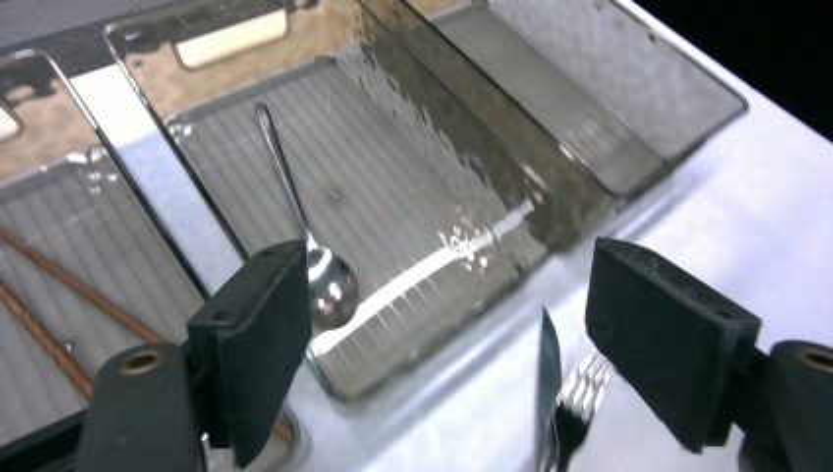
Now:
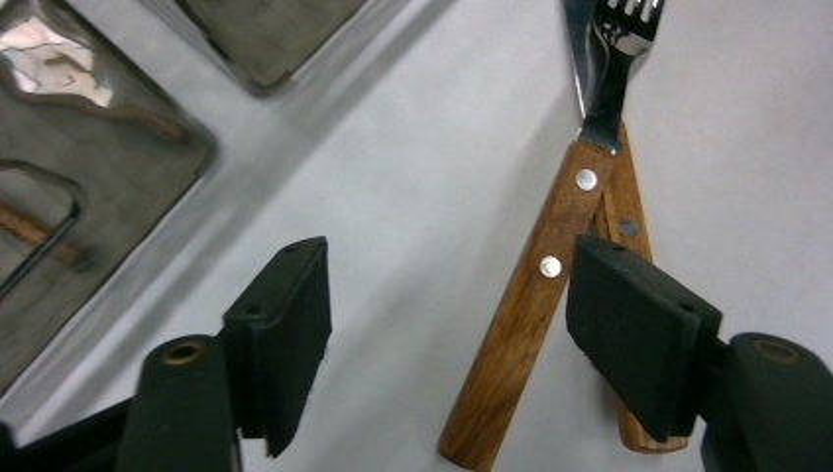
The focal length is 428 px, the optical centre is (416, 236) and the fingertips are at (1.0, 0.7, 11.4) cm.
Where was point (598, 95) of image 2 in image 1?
out of view
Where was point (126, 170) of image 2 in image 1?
out of view
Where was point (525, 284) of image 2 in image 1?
out of view
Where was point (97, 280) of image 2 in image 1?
out of view
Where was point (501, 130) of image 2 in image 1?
out of view
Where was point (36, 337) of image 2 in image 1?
out of view
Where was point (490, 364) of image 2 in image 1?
out of view
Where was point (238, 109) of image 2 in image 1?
[327, 418]
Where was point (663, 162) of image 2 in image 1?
out of view
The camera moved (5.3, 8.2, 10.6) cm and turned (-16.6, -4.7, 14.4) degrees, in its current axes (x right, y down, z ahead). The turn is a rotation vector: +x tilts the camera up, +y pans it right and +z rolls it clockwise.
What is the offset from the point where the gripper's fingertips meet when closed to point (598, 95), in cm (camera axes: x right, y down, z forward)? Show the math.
Match in image 1: out of view, so can't triangulate
Depth: about 13.1 cm
Right of the camera = (x - centre x) * depth / focal length = (598 - 416) * 13.1 / 428 = 5.6 cm
Down from the camera = (y - centre y) * depth / focal length = (95 - 236) * 13.1 / 428 = -4.3 cm
From the fingertips = (right, down, depth) - fingertips = (5.6, -4.3, 13.1) - (1.0, 0.7, 11.4) = (4.6, -5.0, 1.7) cm
Between the fingers? no
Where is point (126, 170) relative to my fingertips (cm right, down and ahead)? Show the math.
Match in image 1: out of view, so can't triangulate
Depth: about 11.9 cm
Right of the camera = (x - centre x) * depth / focal length = (126 - 416) * 11.9 / 428 = -8.1 cm
Down from the camera = (y - centre y) * depth / focal length = (170 - 236) * 11.9 / 428 = -1.8 cm
From the fingertips = (right, down, depth) - fingertips = (-8.1, -1.8, 11.9) - (1.0, 0.7, 11.4) = (-9.1, -2.5, 0.5) cm
Between the fingers? no
